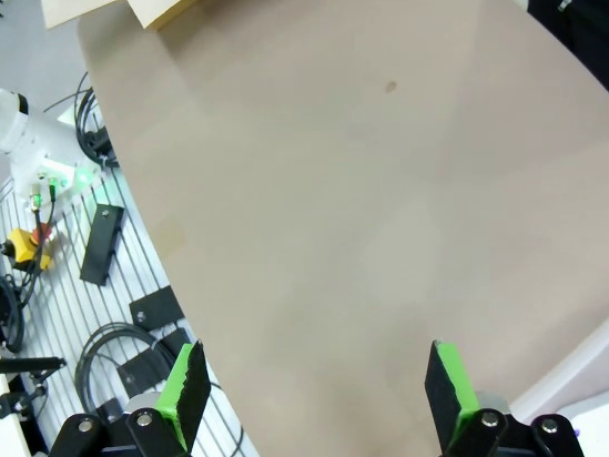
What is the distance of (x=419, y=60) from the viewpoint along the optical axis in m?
0.462

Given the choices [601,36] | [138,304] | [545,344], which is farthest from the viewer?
[138,304]

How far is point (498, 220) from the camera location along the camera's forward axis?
0.397 metres

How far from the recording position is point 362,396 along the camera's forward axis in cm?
39.1

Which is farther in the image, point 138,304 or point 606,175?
point 138,304

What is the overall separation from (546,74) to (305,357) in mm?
449

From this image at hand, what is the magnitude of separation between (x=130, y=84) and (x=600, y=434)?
768 millimetres

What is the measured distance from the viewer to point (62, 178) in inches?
28.11

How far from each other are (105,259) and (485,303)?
61.6 cm

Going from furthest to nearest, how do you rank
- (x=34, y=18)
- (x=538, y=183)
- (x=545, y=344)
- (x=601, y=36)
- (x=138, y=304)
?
1. (x=34, y=18)
2. (x=138, y=304)
3. (x=601, y=36)
4. (x=538, y=183)
5. (x=545, y=344)

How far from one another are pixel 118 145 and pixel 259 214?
265mm

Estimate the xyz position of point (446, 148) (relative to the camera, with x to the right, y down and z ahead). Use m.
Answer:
(0.160, -0.091, 0.429)

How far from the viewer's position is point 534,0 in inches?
22.05

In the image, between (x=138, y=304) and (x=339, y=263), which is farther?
(x=138, y=304)

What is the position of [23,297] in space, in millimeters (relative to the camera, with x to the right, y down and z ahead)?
(-588, 142, 693)

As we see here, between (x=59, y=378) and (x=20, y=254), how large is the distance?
0.259 m

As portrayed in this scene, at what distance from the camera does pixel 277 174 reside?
47.3 centimetres

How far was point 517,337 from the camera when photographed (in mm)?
364

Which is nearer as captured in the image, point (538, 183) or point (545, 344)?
point (545, 344)

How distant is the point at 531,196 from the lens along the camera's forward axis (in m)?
0.393

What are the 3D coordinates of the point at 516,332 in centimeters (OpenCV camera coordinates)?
(21.8, 10.5, 36.6)

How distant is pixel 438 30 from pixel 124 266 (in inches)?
24.91

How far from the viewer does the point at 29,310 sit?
71.6cm
